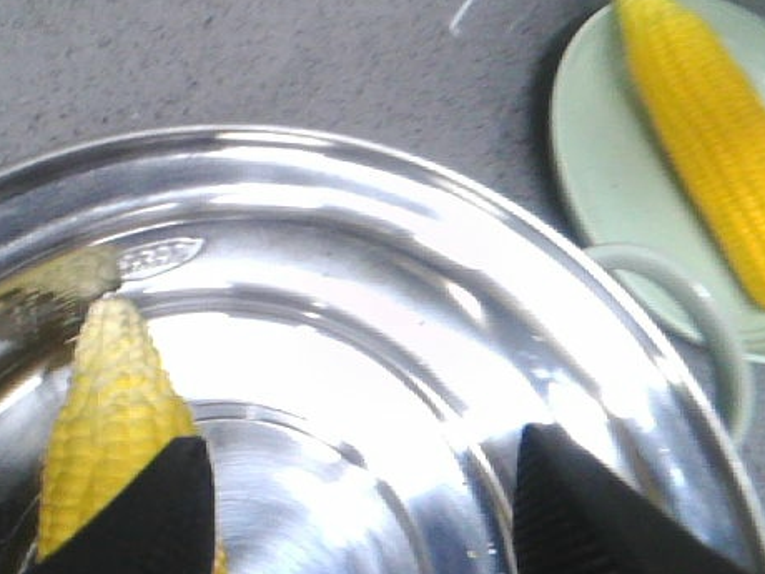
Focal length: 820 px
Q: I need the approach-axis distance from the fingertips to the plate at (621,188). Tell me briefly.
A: 11.6 in or so.
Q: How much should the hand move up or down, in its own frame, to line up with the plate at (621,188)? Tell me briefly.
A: It's 1.4 in down in the gripper's frame.
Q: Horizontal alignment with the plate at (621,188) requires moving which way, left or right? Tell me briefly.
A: My answer: right.
